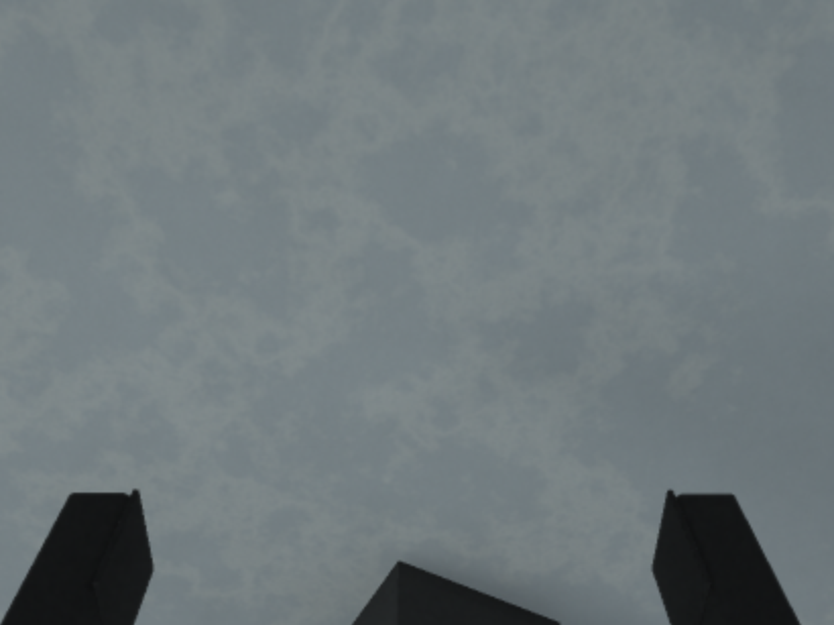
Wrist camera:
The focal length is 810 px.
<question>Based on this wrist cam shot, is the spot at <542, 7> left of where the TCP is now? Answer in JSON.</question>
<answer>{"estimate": false}</answer>
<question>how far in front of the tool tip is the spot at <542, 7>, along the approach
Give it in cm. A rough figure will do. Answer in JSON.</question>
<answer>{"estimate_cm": 8}</answer>
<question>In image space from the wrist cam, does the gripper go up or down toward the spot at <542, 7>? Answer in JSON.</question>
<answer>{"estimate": "up"}</answer>
